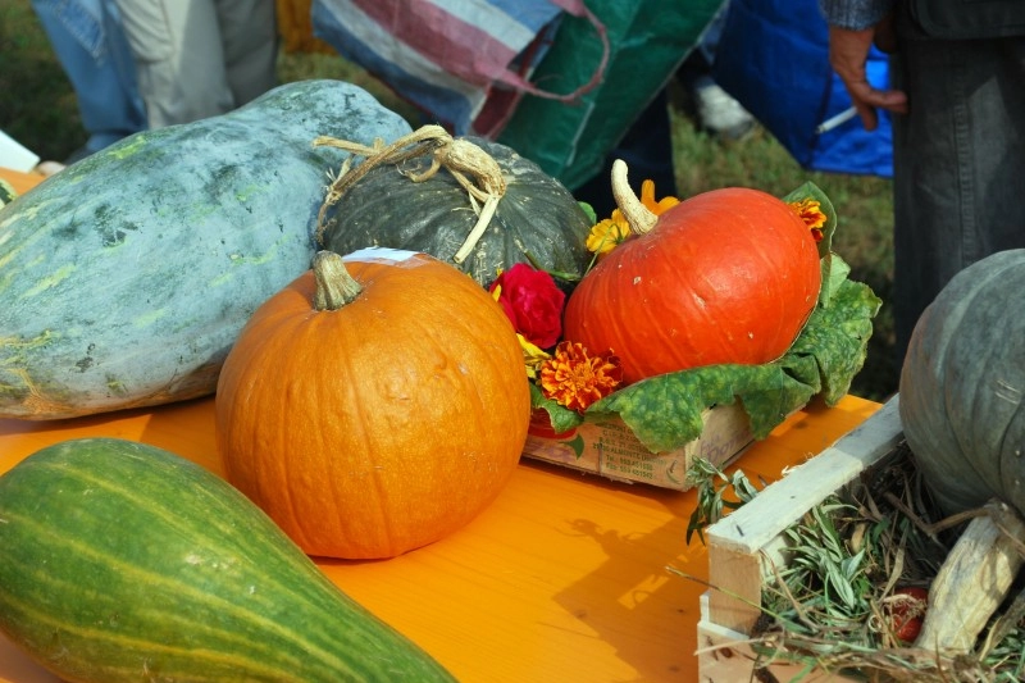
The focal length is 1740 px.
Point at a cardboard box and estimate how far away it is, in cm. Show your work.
Location: (636, 458)
Edge pixels: (523, 452), (751, 440)
Span in the image = sqrt((751 - 523)^2 + (452 - 440)^2) = 228 px
Real span: about 20.2 cm
Distance from the camera = focal length * real span / span in the image = 1740 * 20.2 / 228 = 154.2 cm
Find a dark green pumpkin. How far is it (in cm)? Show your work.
Location: (455, 217)
Edge pixels: (329, 212), (591, 224)
Span in the image = sqrt((591 - 329)^2 + (224 - 212)^2) = 262 px
Real span: about 25.0 cm
Distance from the camera = focal length * real span / span in the image = 1740 * 25.0 / 262 = 166.0 cm
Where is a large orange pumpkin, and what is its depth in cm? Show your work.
Location: (373, 404)
Edge pixels: (250, 496), (501, 309)
Span in the image = sqrt((501 - 250)^2 + (496 - 309)^2) = 313 px
Real span: about 25.9 cm
Distance from the camera = focal length * real span / span in the image = 1740 * 25.9 / 313 = 144.0 cm
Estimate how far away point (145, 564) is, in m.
1.276
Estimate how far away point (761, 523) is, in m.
1.271
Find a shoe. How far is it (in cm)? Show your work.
Location: (720, 110)
Edge pixels: (695, 85), (745, 135)
Span in the image = sqrt((745 - 695)^2 + (135 - 85)^2) = 71 px
Real span: about 16.0 cm
Distance from the camera = focal length * real span / span in the image = 1740 * 16.0 / 71 = 392.1 cm
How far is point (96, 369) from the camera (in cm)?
163.1
